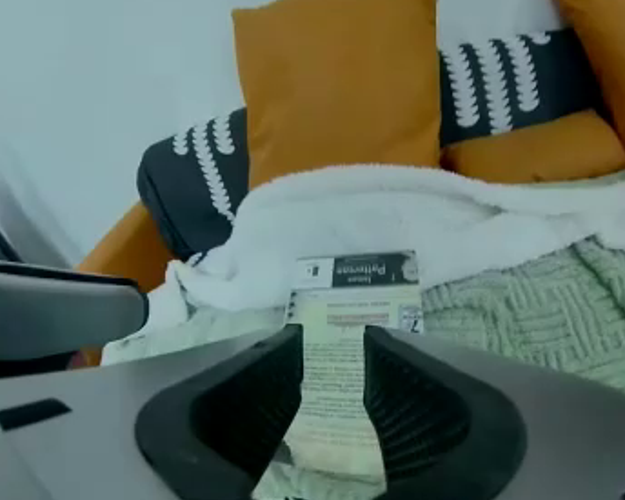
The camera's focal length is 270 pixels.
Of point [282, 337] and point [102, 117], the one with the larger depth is point [102, 117].
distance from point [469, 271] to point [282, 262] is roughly 27.0 cm
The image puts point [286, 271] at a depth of 41.7 cm.
